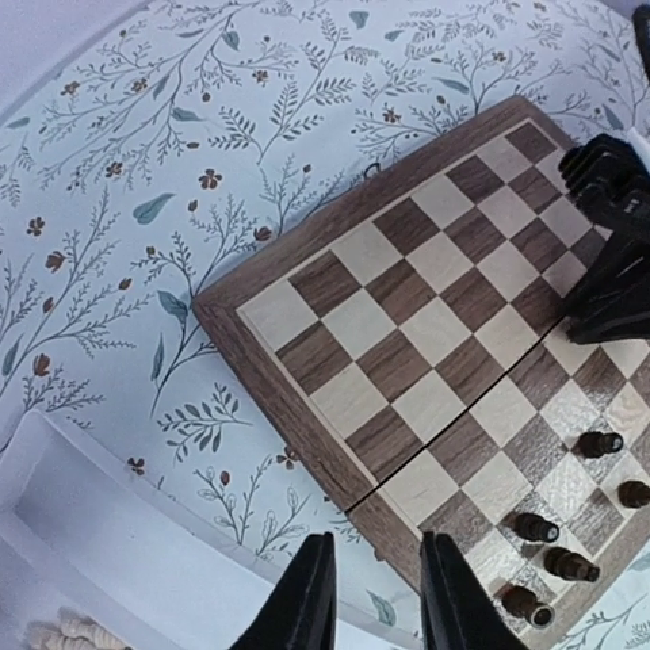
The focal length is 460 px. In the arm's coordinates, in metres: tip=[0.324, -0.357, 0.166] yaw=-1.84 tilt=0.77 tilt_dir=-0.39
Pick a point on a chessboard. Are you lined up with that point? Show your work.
Chessboard: pixel (392, 332)
Where the gripper would land, going straight down: (350, 505)
Offset right in the image ≈ 0.022 m
Offset up in the image ≈ 0.092 m
Image right, in the arm's axes = (cos(yaw), sin(yaw)) = (cos(-1.84), sin(-1.84)) = (-0.266, -0.964)
Image up, in the arm's axes = (-sin(yaw), cos(yaw)) = (0.964, -0.266)
Move = offset right * image right + offset up * image up = 0.022 * (-0.266, -0.964) + 0.092 * (0.964, -0.266) = (0.083, -0.046) m
New position = tip + move = (0.324, -0.357) + (0.083, -0.046) = (0.407, -0.403) m
Length of the move = sqrt(0.083^2 + (-0.046)^2) = 0.095 m
Lined up (within 0.02 m)? 0.095 >= 0.02, so no
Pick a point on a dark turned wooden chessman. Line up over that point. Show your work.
Dark turned wooden chessman: pixel (635, 494)
Where the gripper would land, going straight down: (350, 505)
Offset right in the image ≈ 0.161 m
Offset up in the image ≈ -0.007 m (measured parallel to the ground, though from here the point appears above the landing spot)
Image right, in the arm's axes = (cos(yaw), sin(yaw)) = (cos(-1.84), sin(-1.84)) = (-0.266, -0.964)
Image up, in the arm's axes = (-sin(yaw), cos(yaw)) = (0.964, -0.266)
Move = offset right * image right + offset up * image up = 0.161 * (-0.266, -0.964) + (-0.007) * (0.964, -0.266) = (-0.050, -0.153) m
New position = tip + move = (0.324, -0.357) + (-0.050, -0.153) = (0.274, -0.510) m
Length of the move = sqrt((-0.050)^2 + (-0.153)^2) = 0.161 m
Already lined up (within 0.02 m)? 0.161 >= 0.02, so no
